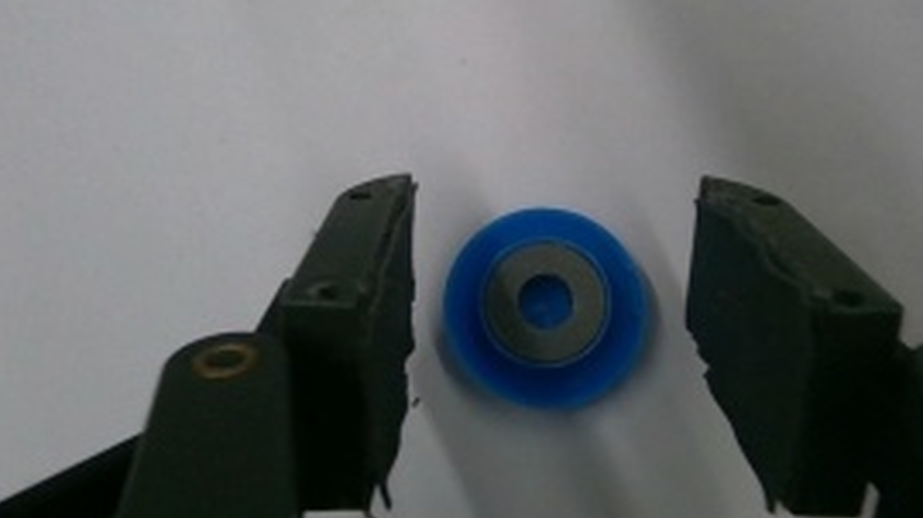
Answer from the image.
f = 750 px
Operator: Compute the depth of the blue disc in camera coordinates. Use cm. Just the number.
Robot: 11.1
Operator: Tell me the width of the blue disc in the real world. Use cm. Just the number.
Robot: 2.9
